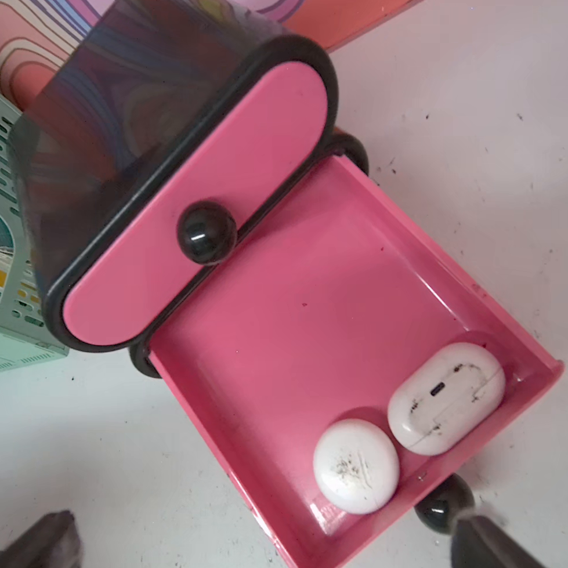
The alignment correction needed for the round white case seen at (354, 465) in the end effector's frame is 4.5 cm to the right and 8.3 cm down.
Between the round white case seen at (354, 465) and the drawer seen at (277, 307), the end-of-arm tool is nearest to the round white case.
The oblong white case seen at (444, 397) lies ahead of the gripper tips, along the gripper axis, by 10.9 cm.
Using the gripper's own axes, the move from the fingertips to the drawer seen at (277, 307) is 0.1 cm to the right, 2.8 cm down and 18.1 cm forward.
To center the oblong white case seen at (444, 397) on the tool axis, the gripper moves 9.1 cm to the right and 4.3 cm down.
